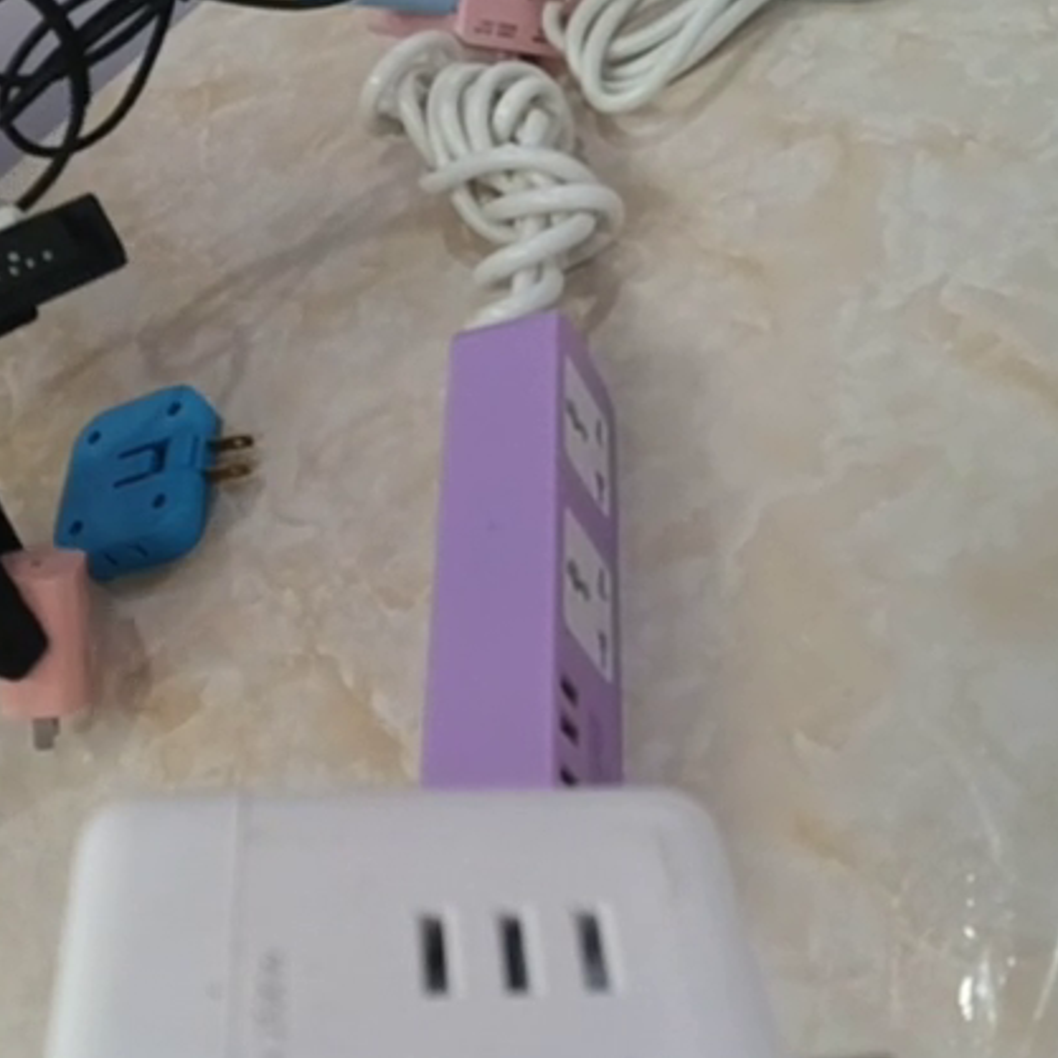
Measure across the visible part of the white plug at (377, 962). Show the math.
Actual span ≈ 5.5 cm
Endpoints: (62, 962), (752, 962)
Span in the image = 752 - 62 = 690 px
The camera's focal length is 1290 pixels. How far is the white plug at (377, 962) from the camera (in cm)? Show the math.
Depth = focal length * actual span / span in the image = 1290 * 5.5 / 690 = 10.3 cm
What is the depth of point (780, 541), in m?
0.325
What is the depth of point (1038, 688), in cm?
27.2
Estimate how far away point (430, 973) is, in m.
0.097
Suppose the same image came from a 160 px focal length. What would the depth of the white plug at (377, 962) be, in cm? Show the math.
Depth = focal length * actual span / span in the image = 160 * 5.5 / 690 = 1.3 cm
